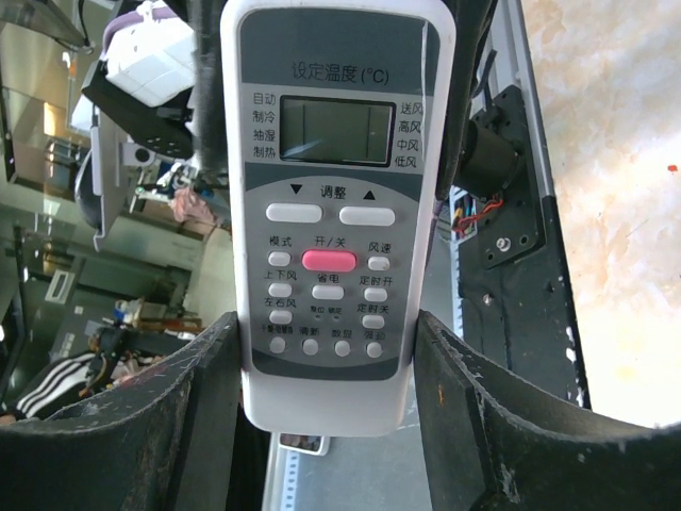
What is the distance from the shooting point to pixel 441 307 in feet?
1.625

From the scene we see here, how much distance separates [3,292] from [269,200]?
599.1 cm

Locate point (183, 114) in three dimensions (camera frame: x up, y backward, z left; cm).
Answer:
(12.9, -42.2, 14.4)

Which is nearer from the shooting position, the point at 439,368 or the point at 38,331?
the point at 439,368

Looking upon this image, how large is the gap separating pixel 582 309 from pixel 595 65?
8.83 inches

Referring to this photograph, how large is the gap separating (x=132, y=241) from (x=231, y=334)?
5.564 m

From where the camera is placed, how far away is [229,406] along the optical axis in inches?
4.54

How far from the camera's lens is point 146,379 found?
90mm

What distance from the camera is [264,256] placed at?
0.126 m

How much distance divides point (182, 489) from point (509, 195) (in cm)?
42.2

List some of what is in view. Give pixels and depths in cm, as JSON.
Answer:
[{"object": "remote control", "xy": [328, 192], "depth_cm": 11.8}]

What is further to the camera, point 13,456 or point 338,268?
point 338,268

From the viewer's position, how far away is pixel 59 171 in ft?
15.957

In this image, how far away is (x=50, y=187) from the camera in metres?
4.898

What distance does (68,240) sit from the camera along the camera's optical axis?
5039 millimetres

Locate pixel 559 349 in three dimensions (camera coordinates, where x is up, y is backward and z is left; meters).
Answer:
(-0.074, -0.357, -0.171)

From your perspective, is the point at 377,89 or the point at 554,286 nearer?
the point at 377,89

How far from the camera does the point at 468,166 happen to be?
1.391ft
